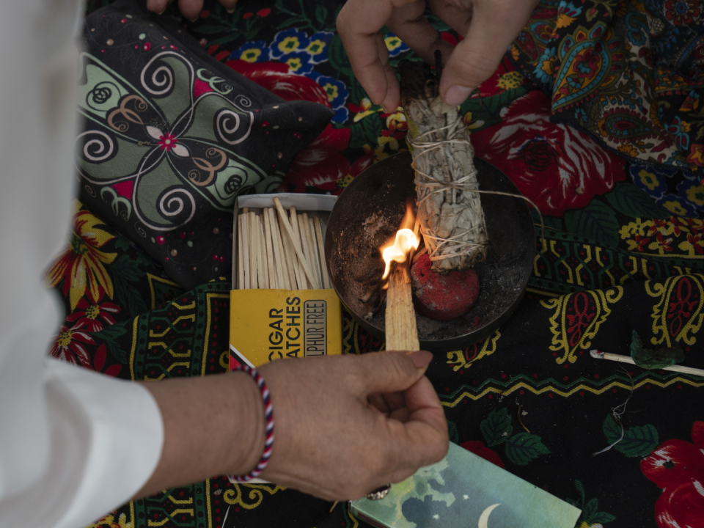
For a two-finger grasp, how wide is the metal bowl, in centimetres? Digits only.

13.4

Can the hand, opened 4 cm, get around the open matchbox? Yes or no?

No.

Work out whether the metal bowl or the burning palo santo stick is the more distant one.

metal bowl

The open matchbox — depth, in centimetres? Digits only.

40.8

